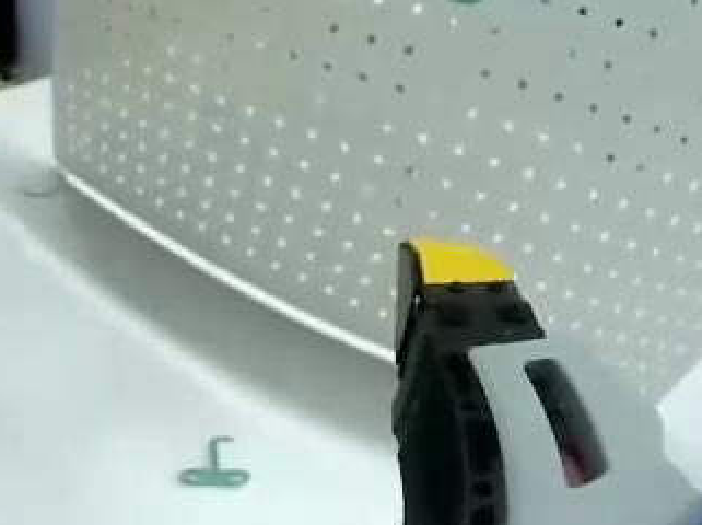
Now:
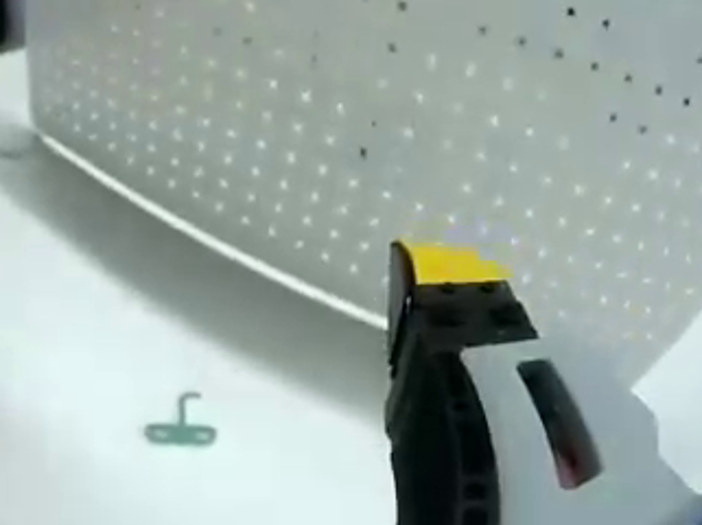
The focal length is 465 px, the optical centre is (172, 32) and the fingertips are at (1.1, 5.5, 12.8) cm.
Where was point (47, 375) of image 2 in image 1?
[76, 419]
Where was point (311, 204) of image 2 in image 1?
[344, 252]
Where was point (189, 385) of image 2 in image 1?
[221, 429]
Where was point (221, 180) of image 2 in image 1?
[253, 226]
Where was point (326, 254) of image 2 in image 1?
[356, 300]
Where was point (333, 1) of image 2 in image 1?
[342, 43]
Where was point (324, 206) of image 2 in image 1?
[356, 253]
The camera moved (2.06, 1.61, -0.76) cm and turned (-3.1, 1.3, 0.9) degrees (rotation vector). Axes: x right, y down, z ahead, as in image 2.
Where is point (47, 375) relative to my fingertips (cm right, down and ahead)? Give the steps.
In image 1: (76, 419)
Lens distortion: too large to triangulate
Depth: about 25.2 cm
Right of the camera: about -8.8 cm
Down from the camera: about 24.1 cm
Offset = (right, down, depth) - fingertips = (-8.8, 24.1, 25.2) - (1.1, 5.5, 12.8) = (-9.9, 18.6, 12.4) cm
Would the fingertips close on that exact spot? no
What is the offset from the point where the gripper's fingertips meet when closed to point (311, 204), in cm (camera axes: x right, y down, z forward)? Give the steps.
In image 1: (344, 252)
Lens distortion: too large to triangulate
Depth: about 32.3 cm
Right of the camera: about 10.5 cm
Down from the camera: about 13.0 cm
Offset = (right, down, depth) - fingertips = (10.5, 13.0, 32.3) - (1.1, 5.5, 12.8) = (9.4, 7.5, 19.5) cm
Would the fingertips close on that exact spot? no
